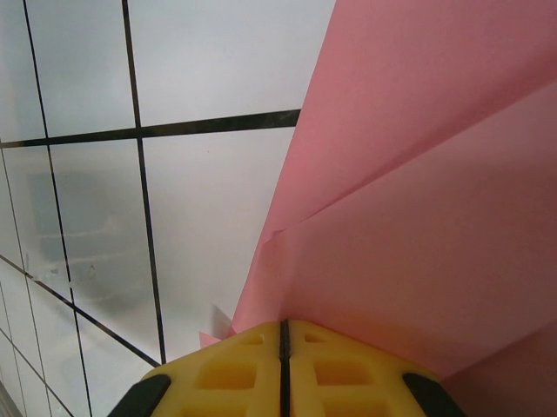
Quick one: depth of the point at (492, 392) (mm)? About 64 millimetres.
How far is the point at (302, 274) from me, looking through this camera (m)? About 0.088 metres.
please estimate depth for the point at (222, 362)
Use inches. About 2.8 inches.
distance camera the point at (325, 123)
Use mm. About 76 millimetres.
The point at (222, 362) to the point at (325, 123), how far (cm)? About 5.6 centimetres.
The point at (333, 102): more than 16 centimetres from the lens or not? No.
